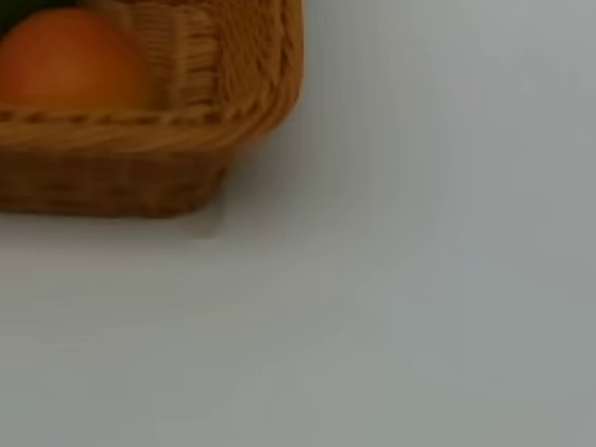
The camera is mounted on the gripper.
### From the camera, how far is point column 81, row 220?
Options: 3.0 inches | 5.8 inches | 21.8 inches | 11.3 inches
21.8 inches

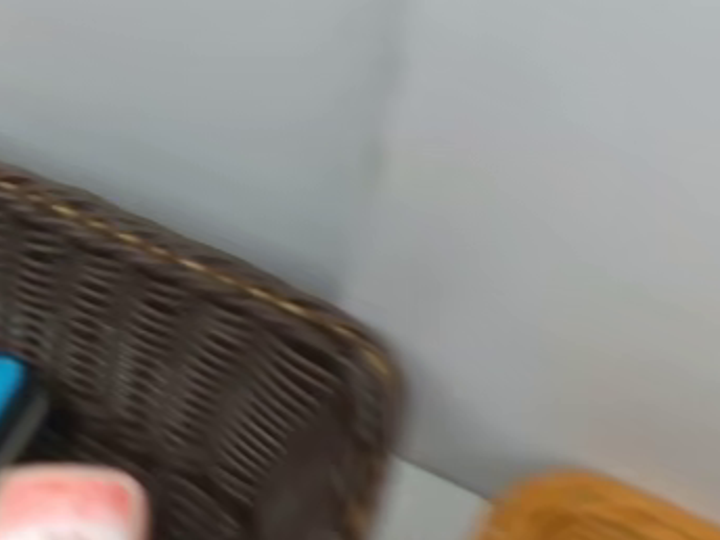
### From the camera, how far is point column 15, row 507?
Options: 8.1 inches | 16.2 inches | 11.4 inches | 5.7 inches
16.2 inches

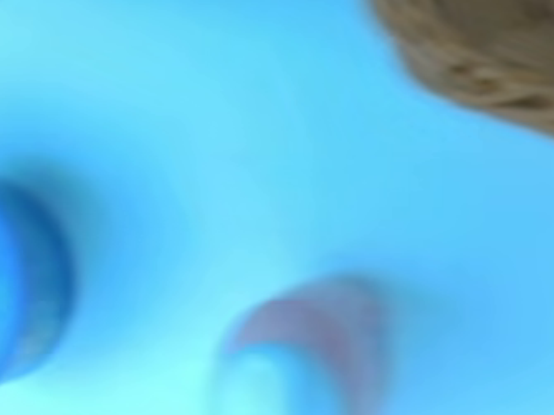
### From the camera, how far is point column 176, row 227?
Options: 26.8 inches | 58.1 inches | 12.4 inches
12.4 inches

